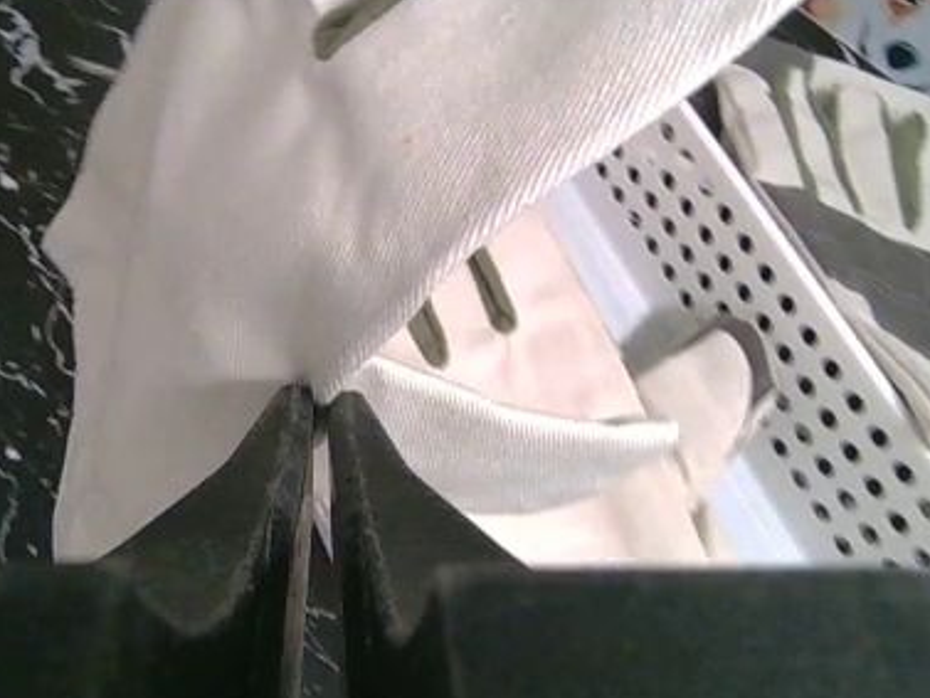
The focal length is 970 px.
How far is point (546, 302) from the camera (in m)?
0.407
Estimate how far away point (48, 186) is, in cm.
43.4
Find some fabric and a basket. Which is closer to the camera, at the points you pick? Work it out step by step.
Fabric: pixel (849, 151), depth: about 49.8 cm
Basket: pixel (669, 233), depth: about 43.2 cm
Comparison: 43.2 < 49.8
Closer: basket
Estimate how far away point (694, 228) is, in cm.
41.6
